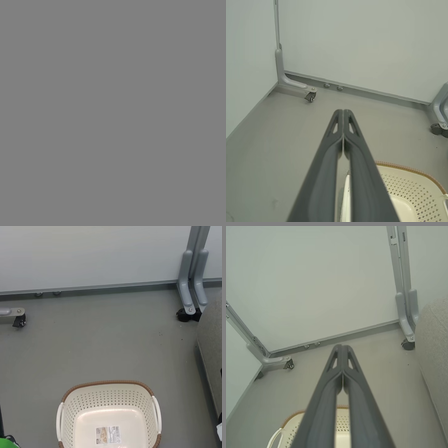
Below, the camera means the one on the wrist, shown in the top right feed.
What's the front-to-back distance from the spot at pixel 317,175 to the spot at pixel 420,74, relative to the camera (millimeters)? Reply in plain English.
By about 743 millimetres.
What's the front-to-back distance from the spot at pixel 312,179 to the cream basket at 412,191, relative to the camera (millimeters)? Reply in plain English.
By about 438 millimetres.
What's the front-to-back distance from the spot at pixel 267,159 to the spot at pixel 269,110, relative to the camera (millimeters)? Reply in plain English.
By about 183 millimetres.
